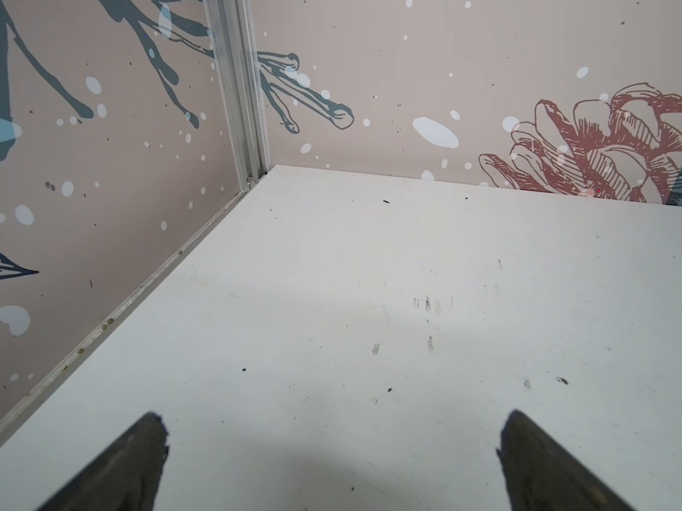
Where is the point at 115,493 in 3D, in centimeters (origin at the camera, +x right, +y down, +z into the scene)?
(-4.7, 4.6, 7.3)

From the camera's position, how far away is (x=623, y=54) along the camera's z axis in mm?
366

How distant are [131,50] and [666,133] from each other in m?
0.583

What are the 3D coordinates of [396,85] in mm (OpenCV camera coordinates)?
(71, -208, 436)

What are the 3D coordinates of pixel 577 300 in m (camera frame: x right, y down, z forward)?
(0.191, 0.033, 0.288)

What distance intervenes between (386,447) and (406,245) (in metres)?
0.185

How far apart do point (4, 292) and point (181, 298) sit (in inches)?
4.90

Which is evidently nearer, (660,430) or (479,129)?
(660,430)

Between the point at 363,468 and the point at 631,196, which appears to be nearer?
the point at 363,468

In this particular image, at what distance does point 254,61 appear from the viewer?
0.456 metres

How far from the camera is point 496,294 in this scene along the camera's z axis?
0.294m

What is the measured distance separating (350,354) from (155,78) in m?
0.335

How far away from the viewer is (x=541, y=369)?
241 mm

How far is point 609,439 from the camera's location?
207 millimetres

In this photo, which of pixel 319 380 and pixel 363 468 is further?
pixel 319 380

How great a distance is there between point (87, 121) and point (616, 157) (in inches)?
22.53

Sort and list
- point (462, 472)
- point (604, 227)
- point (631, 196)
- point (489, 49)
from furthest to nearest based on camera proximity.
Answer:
point (631, 196)
point (489, 49)
point (604, 227)
point (462, 472)

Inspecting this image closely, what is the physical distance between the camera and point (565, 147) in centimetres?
42.6

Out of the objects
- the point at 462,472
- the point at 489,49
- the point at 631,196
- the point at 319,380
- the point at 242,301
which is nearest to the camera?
the point at 462,472

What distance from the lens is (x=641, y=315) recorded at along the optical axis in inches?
10.81

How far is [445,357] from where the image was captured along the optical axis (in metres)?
0.249

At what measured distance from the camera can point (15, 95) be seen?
0.236 metres

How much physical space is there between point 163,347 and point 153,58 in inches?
11.05
